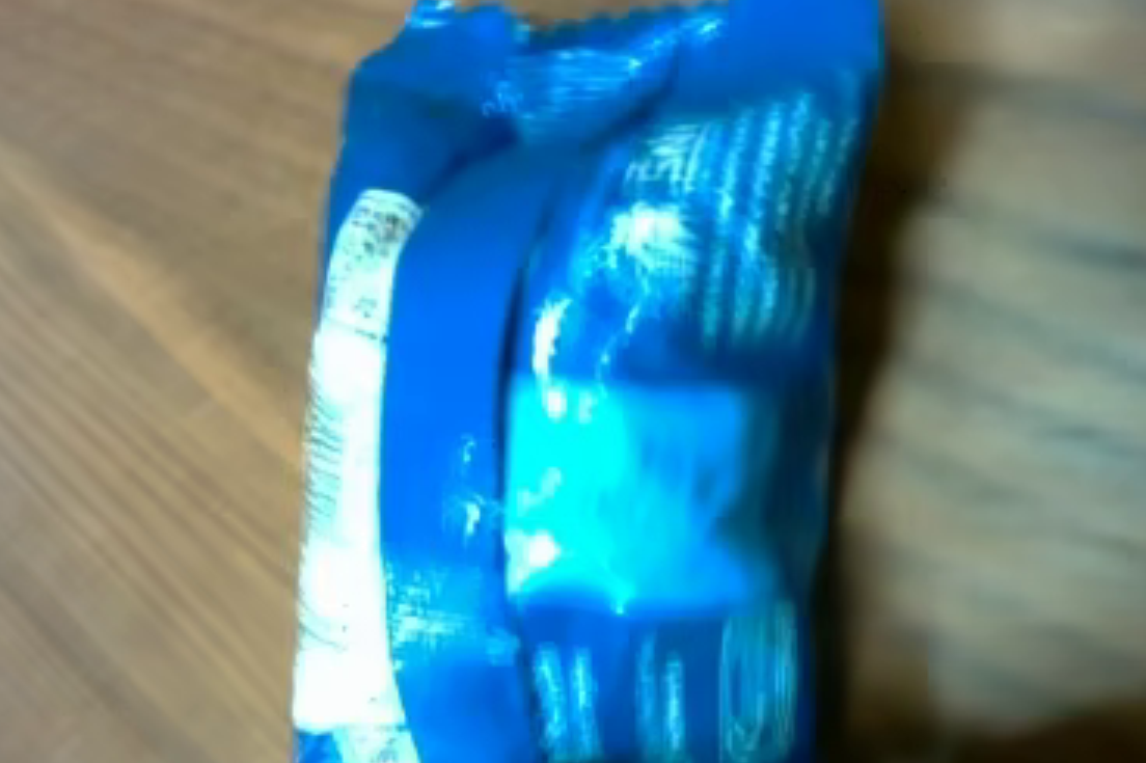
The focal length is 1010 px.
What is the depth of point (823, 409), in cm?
8.4
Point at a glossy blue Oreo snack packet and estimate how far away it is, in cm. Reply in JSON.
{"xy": [599, 166], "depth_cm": 7.5}
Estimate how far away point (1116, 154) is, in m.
0.08
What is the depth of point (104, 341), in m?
0.15
